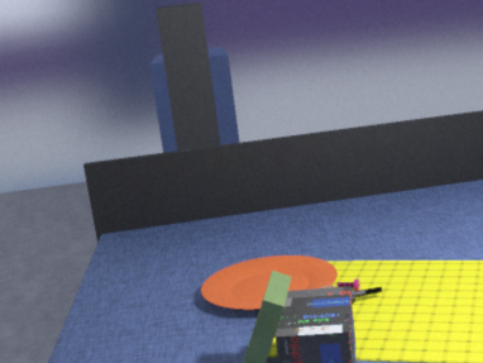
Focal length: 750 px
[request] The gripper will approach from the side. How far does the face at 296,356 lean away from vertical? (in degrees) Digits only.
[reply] 0
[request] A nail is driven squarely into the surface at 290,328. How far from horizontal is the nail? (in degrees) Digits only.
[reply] 90
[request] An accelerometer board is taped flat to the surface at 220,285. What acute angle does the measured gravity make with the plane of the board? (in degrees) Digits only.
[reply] 77
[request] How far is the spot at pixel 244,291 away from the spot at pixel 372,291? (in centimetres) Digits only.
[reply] 21.1
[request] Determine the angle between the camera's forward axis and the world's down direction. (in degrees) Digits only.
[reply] 76
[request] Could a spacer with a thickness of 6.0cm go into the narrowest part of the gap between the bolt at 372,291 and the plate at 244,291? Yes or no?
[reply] no
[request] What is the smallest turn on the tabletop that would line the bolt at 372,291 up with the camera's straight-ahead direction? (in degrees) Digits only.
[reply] 83
